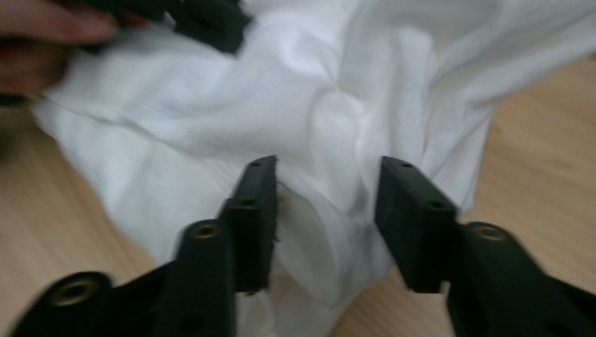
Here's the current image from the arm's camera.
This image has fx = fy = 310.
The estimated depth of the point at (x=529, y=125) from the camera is 23 cm.
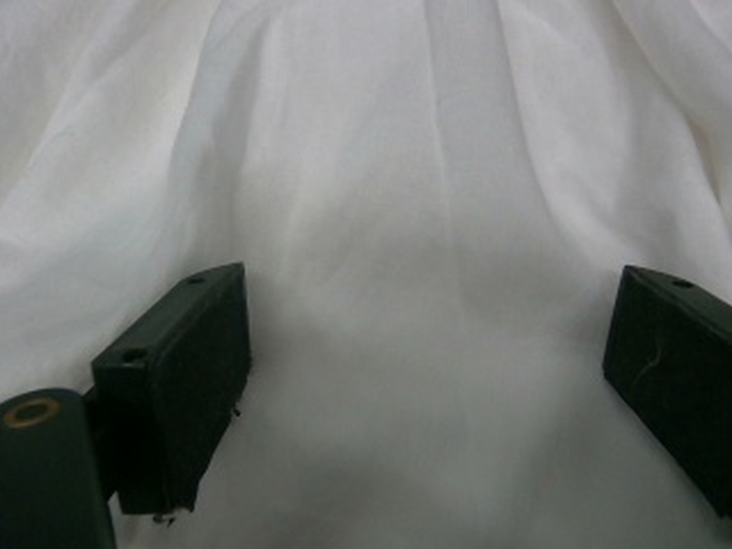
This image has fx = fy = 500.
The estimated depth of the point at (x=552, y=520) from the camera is 9 cm.
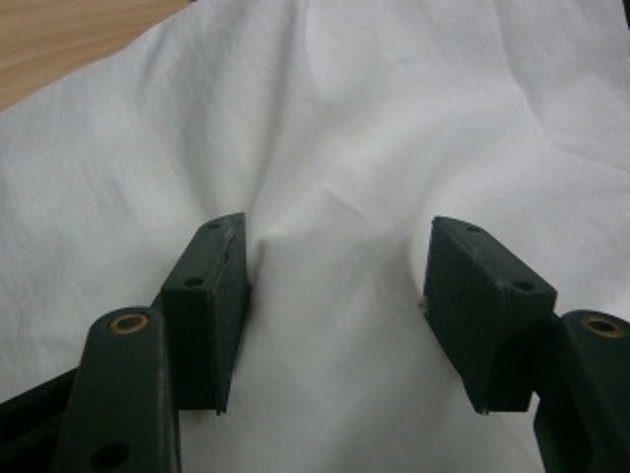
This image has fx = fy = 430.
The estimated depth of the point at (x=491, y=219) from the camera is 15 cm.
